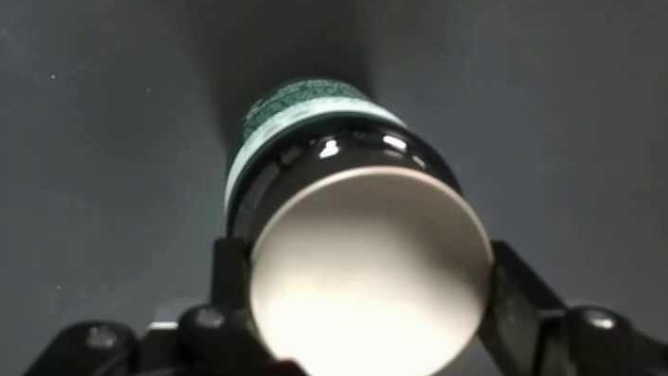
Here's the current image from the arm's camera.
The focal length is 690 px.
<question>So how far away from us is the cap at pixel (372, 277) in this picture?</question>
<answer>15.9cm.</answer>
